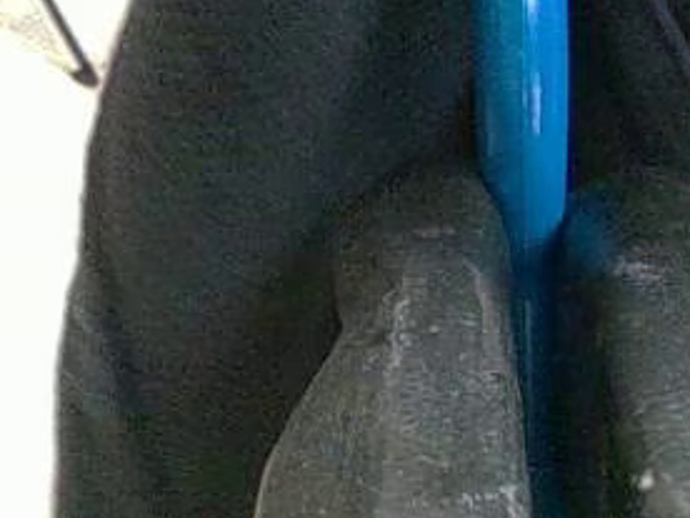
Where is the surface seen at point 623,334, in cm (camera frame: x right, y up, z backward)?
(1.9, -0.5, -6.9)

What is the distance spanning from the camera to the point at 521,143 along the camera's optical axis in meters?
0.089

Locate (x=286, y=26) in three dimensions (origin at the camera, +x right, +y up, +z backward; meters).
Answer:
(-0.006, 0.022, -0.094)

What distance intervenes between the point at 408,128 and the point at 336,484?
5.1 cm

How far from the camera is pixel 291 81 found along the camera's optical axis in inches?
3.81

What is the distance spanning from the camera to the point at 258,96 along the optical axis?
97 mm

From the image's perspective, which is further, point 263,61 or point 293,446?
point 263,61

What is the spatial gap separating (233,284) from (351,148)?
0.019 meters

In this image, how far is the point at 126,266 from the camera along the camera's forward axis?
106mm

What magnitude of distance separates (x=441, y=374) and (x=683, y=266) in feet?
0.082

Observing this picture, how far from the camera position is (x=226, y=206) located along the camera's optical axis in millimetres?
102

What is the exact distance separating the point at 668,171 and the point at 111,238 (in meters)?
0.057

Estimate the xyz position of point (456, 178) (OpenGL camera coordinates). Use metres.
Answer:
(0.010, 0.007, -0.094)

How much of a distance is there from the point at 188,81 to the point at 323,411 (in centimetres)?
4.5

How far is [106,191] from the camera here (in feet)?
0.343

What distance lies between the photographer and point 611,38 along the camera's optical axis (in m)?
0.100

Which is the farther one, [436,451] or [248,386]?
[248,386]

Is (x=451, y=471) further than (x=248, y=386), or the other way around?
(x=248, y=386)

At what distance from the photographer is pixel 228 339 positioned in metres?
0.108

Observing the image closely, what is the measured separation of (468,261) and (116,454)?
0.052m

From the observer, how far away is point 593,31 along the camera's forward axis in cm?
10.0
